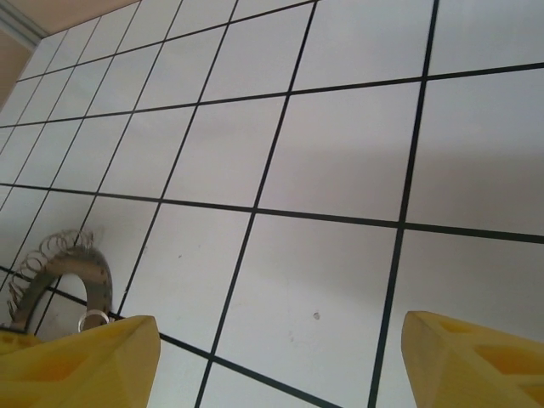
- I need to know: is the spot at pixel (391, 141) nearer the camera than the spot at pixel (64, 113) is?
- yes
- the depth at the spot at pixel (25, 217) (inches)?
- The depth is 15.8 in.
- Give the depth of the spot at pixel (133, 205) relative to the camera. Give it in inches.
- Close to 12.1 in.
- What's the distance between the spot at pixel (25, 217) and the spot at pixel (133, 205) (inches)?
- 7.6 in
